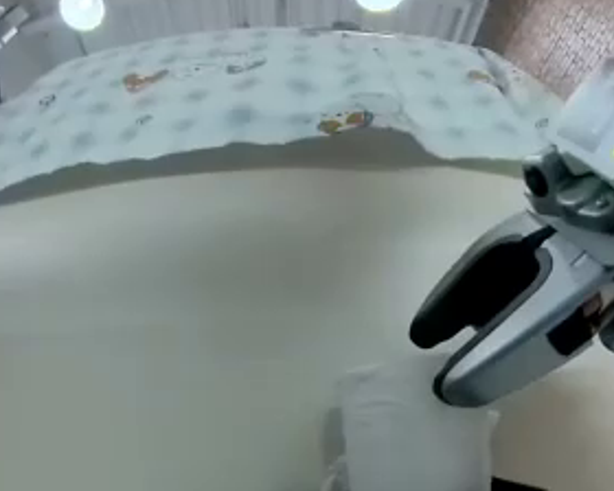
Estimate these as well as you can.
Operator: i need the depth for the roll near [404, 448]
[cm]
Robot: 15.4 cm
Operator: Determine whether the point at [126, 156] is located at a distance greater than 91 cm from the camera. (Y/N)
Robot: N
Operator: In terms of distance to the camera, which is greater: the point at [485, 448] or the point at [152, 88]?
Robot: the point at [152, 88]
Operator: how far away is the point at [362, 268] from the camera in this shot
[cm]
Robot: 32.0 cm
Operator: Check whether the point at [441, 364] lies at a greater depth than the point at [332, 408]. (Y/N)
Robot: N
Operator: What depth does the camera see the point at [494, 435] at in cm?
Robot: 21.9 cm
